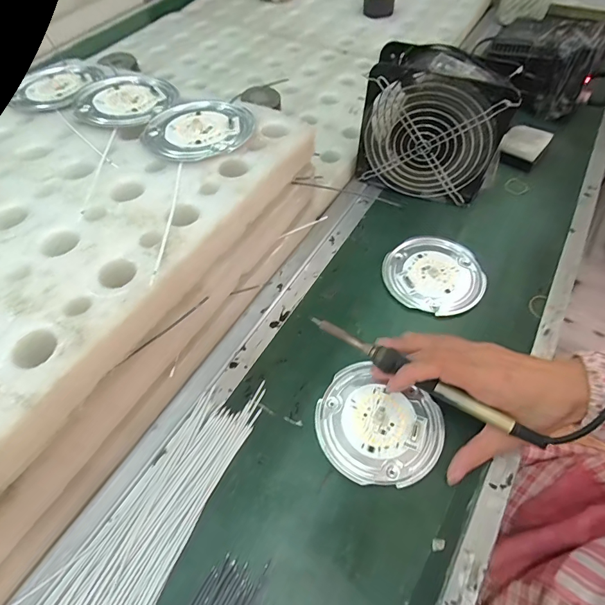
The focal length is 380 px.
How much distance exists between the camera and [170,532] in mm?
285

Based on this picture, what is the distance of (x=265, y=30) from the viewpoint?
0.731 m

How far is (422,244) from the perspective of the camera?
1.450ft

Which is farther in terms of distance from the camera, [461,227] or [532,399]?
[461,227]

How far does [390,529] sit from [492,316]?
8.84 inches

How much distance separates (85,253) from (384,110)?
0.335 meters

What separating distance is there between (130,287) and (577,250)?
0.468 meters

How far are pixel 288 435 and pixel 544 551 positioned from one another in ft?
0.887

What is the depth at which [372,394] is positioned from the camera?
1.123ft

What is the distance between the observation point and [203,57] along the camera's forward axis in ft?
2.241

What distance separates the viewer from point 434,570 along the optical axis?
27.1 cm

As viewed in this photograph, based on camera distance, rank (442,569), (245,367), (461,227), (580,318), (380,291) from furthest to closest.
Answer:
(580,318), (461,227), (380,291), (245,367), (442,569)

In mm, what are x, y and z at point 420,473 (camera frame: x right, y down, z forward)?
(95, 138, 305)

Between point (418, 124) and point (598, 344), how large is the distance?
0.665 m

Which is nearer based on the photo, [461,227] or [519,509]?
[519,509]

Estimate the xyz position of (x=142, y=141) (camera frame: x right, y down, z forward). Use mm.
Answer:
(-149, -150, 353)

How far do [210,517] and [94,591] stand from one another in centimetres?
8.7

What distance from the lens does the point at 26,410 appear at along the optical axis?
8.31 inches

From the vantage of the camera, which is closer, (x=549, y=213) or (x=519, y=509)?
(x=519, y=509)

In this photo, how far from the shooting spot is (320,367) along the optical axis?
0.367 meters

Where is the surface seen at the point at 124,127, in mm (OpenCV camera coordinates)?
(-174, -171, 371)

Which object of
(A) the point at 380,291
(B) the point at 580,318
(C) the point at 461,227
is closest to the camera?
(A) the point at 380,291

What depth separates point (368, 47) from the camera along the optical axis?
26.75 inches
